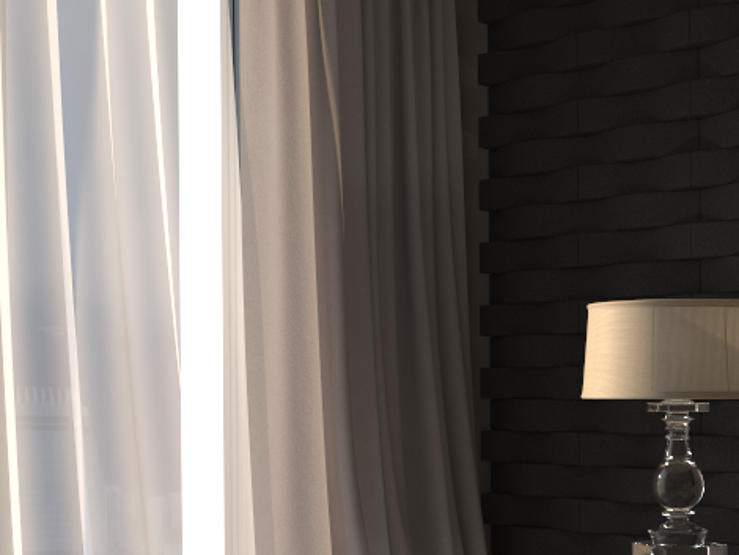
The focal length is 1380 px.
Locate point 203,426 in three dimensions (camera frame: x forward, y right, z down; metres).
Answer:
(3.64, -0.43, 0.39)

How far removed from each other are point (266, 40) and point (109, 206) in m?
0.73

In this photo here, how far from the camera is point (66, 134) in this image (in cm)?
335

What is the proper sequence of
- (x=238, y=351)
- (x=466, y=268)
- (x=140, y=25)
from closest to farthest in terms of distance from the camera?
(x=140, y=25) < (x=238, y=351) < (x=466, y=268)

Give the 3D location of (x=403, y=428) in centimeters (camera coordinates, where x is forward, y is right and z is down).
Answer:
(422, 10, 46)

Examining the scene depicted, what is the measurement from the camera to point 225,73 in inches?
148

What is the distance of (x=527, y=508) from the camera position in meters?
4.25

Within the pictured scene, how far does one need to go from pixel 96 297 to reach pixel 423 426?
120cm

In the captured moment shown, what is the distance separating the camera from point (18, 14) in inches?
127

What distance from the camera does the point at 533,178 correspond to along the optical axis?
431cm

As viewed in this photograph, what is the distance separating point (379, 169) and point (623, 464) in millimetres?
1145

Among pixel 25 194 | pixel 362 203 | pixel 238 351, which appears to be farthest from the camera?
pixel 362 203

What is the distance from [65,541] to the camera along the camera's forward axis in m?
3.19

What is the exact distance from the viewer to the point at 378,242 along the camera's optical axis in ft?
13.7

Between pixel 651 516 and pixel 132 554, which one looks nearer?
pixel 132 554

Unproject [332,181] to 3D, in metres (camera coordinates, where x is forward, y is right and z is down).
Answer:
(3.93, -0.10, -0.26)

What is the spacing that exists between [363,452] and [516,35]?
4.55 ft

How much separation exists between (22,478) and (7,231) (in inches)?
21.9

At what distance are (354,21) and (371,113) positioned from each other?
0.27m

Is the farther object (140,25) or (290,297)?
(290,297)

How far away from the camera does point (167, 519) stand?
11.4ft

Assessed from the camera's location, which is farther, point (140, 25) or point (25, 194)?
point (140, 25)

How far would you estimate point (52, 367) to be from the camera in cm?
320
